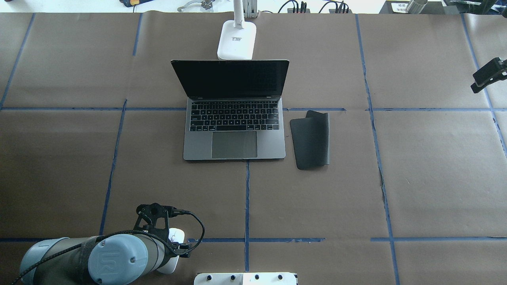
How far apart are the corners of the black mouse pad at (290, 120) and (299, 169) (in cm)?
16.3
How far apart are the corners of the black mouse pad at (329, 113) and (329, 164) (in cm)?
16.8
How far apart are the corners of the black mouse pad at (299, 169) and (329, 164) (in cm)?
9.0
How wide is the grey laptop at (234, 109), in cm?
31.0
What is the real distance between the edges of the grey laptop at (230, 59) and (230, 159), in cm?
34.9
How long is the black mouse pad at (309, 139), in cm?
19.3
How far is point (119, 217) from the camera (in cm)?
76.9
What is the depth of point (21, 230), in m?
0.757
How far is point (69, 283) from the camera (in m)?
0.433
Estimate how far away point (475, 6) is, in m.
1.156
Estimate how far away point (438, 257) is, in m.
0.746
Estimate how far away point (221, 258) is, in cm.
73.8
